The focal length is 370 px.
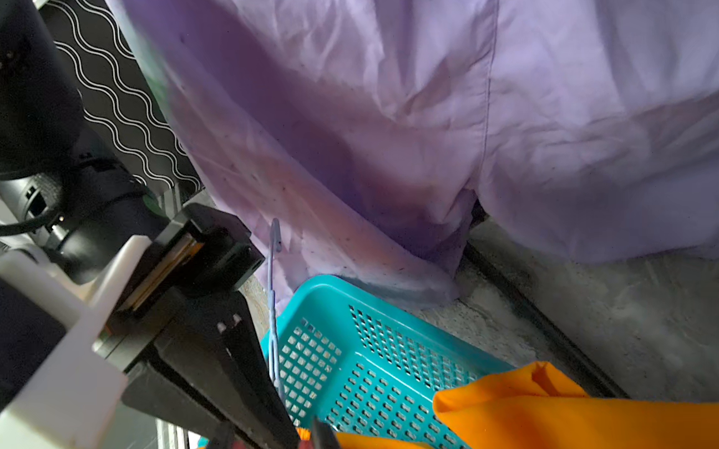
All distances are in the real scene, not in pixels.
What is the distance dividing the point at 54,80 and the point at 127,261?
7.8 cm

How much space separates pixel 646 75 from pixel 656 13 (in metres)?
0.024

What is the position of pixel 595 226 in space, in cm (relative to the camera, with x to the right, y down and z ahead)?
(20.6, 0.3, 39.7)

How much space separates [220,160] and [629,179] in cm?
31.7

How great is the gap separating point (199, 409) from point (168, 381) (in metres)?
0.017

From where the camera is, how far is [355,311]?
0.380m

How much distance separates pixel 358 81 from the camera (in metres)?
0.212

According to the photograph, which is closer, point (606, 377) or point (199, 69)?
point (199, 69)

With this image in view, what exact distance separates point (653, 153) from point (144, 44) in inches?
13.18

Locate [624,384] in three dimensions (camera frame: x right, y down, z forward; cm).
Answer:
(21.1, 12.5, 36.3)

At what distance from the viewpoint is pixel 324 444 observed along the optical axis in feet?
0.250

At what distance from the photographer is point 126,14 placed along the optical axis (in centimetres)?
17.8

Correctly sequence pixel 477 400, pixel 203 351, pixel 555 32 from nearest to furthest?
1. pixel 203 351
2. pixel 555 32
3. pixel 477 400

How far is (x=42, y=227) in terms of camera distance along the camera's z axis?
0.468 feet

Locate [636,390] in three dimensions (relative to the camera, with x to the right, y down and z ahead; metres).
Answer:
(0.217, 0.127, 0.359)

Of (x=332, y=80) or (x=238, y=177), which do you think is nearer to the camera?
(x=332, y=80)

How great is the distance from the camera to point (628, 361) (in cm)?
37.2

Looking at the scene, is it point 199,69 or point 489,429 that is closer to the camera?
point 199,69

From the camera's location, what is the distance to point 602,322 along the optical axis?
392mm

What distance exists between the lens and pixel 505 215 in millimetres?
346

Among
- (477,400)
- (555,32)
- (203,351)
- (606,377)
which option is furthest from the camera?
(606,377)

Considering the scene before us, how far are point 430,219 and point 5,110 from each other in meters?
0.322

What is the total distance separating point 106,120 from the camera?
587 millimetres
